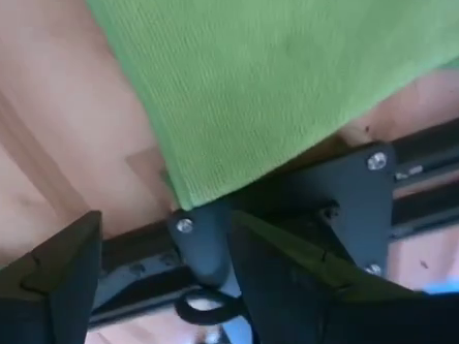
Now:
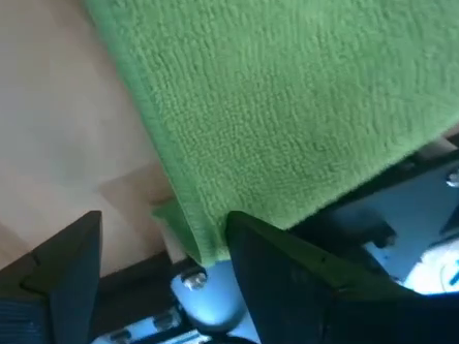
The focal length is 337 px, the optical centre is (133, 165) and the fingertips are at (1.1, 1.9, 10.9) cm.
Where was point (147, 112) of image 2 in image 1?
[149, 107]
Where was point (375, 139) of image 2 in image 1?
[293, 129]
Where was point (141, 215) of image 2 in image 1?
[154, 181]
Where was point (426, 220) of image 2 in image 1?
[364, 197]
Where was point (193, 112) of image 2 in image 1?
[177, 111]
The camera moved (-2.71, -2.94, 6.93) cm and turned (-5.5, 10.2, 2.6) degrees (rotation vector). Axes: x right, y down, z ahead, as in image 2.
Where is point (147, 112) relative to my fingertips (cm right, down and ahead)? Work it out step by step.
In image 1: (149, 107)
Lens distortion: small
Without the rotation = (149, 107) rotated by (5.5, -10.2, -2.6) degrees = (85, 73)
Parallax in x = 85 − 147 = -62 px
Pixels from centre = 85 − 133 = -48 px
Depth = (focal length × move right − pixels from centre × move ahead) ÷ parallax = (337 × (-2.71) − (-48) × 6.93) ÷ (-62) = (-913.27 − (-332.64)) ÷ (-62) = -580.63 ÷ (-62) = 9.4 cm
Right of the camera = (x − centre x) × depth ÷ focal length = (147 − 133) × 9.4 ÷ 337 = 0.4 cm
Down from the camera = (y − centre y) × depth ÷ focal length = (112 − 165) × 9.4 ÷ 337 = -1.5 cm
From the fingertips = (right, down, depth) − fingertips = (0.4, -1.5, 9.4) − (1.1, 1.9, 10.9) = (-0.7, -3.4, -1.5) cm
Would the fingertips close on that exact spot? no
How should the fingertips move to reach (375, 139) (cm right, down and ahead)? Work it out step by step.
In image 1: (293, 129)
Lens distortion: small
Without the rotation = (293, 129) rotated by (5.5, -10.2, -2.6) degrees = (224, 94)
Parallax in x = 224 − 375 = -151 px
Pixels from centre = 224 − 133 = 91 px
Depth = (focal length × move right − pixels from centre × move ahead) ÷ parallax = (337 × (-2.71) − 91 × 6.93) ÷ (-151) = (-913.27 − 630.63) ÷ (-151) = -1543.9 ÷ (-151) = 10.2 cm
Right of the camera = (x − centre x) × depth ÷ focal length = (375 − 133) × 10.2 ÷ 337 = 7.3 cm
Down from the camera = (y − centre y) × depth ÷ focal length = (139 − 165) × 10.2 ÷ 337 = -0.8 cm
From the fingertips = (right, down, depth) − fingertips = (7.3, -0.8, 10.2) − (1.1, 1.9, 10.9) = (6.2, -2.7, -0.7) cm
Would the fingertips close on that exact spot? no
